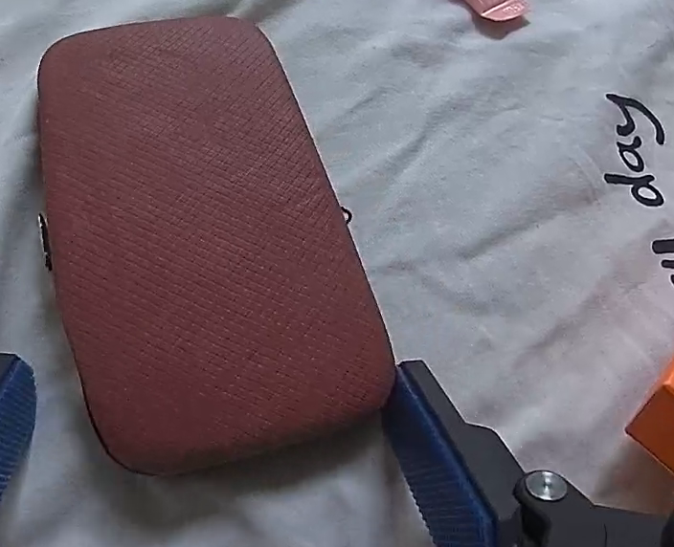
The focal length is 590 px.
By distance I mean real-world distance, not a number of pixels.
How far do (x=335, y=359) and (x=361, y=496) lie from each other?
0.103 ft

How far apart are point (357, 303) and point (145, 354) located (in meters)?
0.042

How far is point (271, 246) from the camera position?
0.116 m

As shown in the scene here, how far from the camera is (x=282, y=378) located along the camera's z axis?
0.354 ft

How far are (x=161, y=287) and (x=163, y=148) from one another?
1.23 inches

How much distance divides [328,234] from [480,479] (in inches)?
2.29

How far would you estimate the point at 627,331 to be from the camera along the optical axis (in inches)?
5.91

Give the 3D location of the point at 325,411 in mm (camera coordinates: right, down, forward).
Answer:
(-1, 26, 108)

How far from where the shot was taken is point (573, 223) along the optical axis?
159mm

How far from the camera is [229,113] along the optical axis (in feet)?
0.412

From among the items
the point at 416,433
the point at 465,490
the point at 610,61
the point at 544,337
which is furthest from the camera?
the point at 610,61

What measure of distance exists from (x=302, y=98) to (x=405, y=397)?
0.083m

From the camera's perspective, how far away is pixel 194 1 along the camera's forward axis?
0.503ft

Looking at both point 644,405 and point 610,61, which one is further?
point 610,61

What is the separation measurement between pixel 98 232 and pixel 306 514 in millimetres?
71

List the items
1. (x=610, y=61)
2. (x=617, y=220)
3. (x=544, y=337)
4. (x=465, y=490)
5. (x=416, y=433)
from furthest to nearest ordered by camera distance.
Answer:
(x=610, y=61) > (x=617, y=220) > (x=544, y=337) > (x=416, y=433) > (x=465, y=490)

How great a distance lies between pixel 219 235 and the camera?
114 millimetres

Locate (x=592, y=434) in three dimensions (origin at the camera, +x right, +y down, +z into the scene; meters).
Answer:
(0.066, 0.041, 0.136)

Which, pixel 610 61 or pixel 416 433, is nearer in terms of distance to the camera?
pixel 416 433

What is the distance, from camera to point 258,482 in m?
0.113

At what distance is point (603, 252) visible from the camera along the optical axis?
15.8cm

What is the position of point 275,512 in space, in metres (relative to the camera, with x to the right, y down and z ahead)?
(-0.011, 0.048, 0.112)

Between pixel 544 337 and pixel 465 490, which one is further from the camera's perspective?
pixel 544 337
